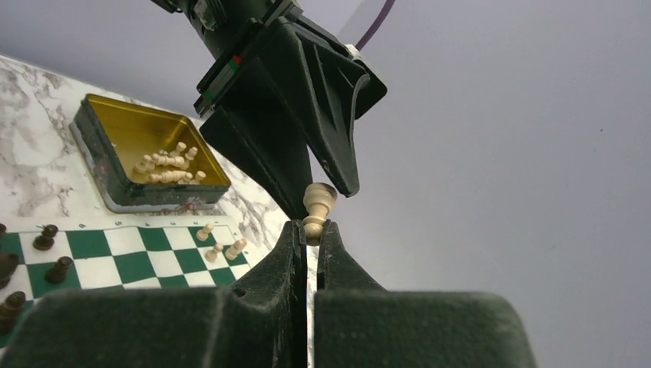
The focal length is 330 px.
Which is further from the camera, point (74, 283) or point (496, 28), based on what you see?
point (496, 28)

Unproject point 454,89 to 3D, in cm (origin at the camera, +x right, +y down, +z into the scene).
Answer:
(24.7, -18.9, 64.7)

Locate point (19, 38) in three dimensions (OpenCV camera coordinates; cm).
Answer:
(-47.0, -22.6, 50.5)

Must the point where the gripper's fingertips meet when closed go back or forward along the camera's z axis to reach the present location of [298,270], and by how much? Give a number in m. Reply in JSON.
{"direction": "back", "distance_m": 0.056}

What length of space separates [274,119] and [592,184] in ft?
1.774

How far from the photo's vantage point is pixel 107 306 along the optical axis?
33mm

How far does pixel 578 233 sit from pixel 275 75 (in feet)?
1.848

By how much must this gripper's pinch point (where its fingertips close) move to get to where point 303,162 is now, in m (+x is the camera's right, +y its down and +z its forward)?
(-0.008, -0.032, 0.038)

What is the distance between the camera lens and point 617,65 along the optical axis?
0.498 m

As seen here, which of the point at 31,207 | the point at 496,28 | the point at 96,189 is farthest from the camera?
the point at 496,28

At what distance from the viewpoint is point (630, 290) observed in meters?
0.473

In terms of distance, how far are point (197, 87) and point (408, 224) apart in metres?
0.568

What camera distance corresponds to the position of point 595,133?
50.9 cm

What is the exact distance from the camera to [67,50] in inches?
21.53

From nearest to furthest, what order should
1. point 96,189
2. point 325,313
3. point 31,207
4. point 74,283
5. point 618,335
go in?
point 325,313 → point 74,283 → point 31,207 → point 96,189 → point 618,335

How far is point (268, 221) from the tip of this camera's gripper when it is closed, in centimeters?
49.3

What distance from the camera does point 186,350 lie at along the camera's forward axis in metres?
0.030

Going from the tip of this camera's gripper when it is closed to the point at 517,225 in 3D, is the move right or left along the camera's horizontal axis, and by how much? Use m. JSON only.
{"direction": "right", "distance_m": 0.330}

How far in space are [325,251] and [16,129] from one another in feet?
1.594

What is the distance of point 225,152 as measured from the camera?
17.3 centimetres

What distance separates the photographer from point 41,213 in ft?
1.138

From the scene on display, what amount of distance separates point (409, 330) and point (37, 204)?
451mm

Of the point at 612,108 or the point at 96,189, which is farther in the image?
the point at 612,108

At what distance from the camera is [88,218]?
37.9cm

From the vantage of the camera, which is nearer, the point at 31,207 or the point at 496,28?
the point at 31,207

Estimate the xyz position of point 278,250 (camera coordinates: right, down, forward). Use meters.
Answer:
(-0.015, 0.020, 0.105)

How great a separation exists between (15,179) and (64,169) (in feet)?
0.174
